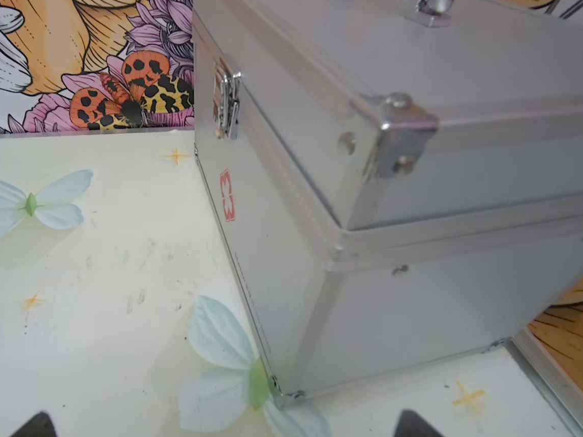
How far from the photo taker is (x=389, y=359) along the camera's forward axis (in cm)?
19.5

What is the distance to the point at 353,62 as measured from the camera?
0.12 metres

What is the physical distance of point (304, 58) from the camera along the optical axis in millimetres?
125

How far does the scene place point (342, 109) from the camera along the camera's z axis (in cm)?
10.9

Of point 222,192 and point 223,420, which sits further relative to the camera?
point 222,192

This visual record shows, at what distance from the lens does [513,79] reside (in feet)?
0.43

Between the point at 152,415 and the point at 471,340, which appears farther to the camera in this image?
the point at 471,340

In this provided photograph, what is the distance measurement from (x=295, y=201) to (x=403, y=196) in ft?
0.13

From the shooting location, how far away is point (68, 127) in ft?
1.26

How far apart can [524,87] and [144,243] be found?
23.4 centimetres

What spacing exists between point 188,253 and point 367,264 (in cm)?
16.6

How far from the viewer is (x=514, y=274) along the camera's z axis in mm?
173

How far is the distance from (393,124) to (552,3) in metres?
0.30

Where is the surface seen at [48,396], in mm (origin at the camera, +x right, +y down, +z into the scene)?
(-135, 92, 164)

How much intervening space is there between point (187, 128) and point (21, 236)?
0.693 feet

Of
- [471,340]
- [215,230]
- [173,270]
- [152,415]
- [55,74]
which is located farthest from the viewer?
[55,74]

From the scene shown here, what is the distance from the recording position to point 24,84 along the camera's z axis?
1.117ft

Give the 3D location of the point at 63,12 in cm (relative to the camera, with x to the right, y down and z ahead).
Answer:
(-23.5, -19.9, 32.0)

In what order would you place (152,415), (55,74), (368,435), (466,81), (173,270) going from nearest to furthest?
1. (466,81)
2. (152,415)
3. (368,435)
4. (173,270)
5. (55,74)

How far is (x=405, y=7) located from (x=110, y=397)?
25.0 cm

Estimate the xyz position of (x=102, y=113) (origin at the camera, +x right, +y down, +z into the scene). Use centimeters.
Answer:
(-23.5, -12.2, 39.1)

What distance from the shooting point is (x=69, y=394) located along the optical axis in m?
0.17

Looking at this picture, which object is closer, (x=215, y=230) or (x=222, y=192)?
(x=222, y=192)
